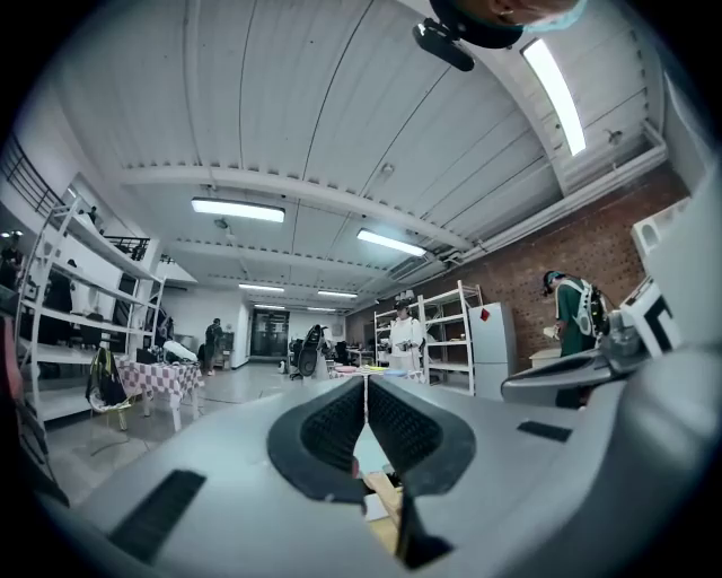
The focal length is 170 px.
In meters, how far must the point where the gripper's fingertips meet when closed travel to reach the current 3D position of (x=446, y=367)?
3.489

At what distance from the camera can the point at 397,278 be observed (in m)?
4.307

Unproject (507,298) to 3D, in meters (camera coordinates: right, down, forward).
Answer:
(2.574, 0.181, 2.499)

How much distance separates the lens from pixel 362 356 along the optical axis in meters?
6.054

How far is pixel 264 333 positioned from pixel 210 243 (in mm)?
3679

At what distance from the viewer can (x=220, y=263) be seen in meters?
3.703

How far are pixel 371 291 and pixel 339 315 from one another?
5.489ft

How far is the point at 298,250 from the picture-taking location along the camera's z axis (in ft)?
11.268

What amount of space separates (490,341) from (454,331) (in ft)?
4.297

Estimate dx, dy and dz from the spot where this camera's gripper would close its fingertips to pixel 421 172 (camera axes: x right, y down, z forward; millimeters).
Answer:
(692, -1441, 1629)

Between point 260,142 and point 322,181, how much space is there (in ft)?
2.731

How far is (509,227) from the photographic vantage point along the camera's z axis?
8.430 ft

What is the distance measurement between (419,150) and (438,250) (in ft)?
7.734

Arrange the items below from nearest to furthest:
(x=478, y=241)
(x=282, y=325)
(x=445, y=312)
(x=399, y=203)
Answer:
(x=399, y=203)
(x=478, y=241)
(x=445, y=312)
(x=282, y=325)

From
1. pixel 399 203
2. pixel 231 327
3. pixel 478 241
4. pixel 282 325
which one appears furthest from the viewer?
pixel 282 325

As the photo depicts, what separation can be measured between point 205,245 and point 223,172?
2299 millimetres

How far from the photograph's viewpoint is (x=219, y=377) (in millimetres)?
3424

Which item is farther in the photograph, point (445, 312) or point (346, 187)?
point (445, 312)

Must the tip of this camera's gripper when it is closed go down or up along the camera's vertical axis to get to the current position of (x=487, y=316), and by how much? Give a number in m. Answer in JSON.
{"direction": "down", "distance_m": 0.379}

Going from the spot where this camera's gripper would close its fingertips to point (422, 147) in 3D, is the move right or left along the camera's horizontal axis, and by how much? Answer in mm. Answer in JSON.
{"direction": "right", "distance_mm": 620}

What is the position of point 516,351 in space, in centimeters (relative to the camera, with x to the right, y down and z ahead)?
(258.4, 106.5, 219.3)

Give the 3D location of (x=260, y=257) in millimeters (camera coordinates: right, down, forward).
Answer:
(-2246, -671, 3379)

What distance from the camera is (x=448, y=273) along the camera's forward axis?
3.719 meters

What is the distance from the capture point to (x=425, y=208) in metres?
2.338

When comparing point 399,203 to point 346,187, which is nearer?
point 346,187

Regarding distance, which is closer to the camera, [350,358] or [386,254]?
[386,254]

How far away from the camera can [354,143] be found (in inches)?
55.96
